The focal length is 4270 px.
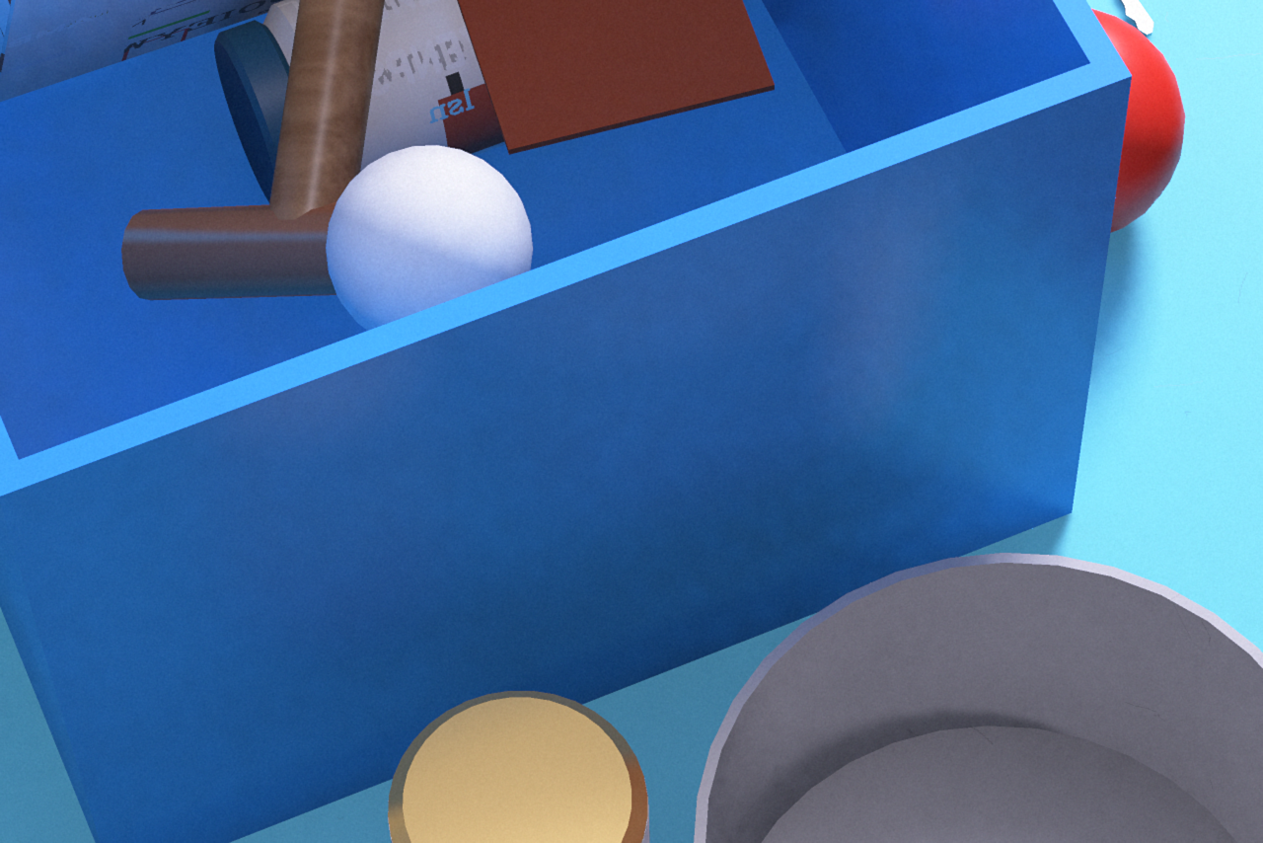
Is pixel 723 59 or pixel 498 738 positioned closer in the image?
pixel 498 738

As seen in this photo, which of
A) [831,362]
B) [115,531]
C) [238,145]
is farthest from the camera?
[238,145]

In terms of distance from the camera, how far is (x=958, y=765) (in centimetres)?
121.1

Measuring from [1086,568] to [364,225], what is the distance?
215mm

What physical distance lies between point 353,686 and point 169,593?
0.10 metres

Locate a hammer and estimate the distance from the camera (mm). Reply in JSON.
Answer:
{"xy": [301, 182], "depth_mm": 1232}

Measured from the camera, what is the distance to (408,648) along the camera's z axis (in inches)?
45.56

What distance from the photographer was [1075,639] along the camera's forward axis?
117.0 cm

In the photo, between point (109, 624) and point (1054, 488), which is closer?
point (109, 624)

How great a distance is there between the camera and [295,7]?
4.200 ft

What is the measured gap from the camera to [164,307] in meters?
1.30

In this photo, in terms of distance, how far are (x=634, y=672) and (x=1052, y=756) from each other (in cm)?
12.1

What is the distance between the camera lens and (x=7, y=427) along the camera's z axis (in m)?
1.28

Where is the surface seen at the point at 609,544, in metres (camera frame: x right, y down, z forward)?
(-0.006, 0.033, 1.156)

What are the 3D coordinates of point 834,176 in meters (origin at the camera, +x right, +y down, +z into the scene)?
(0.050, -0.061, 1.055)

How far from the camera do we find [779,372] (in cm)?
111.8

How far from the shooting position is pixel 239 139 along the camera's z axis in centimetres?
132.9

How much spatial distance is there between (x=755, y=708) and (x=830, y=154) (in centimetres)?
24.9
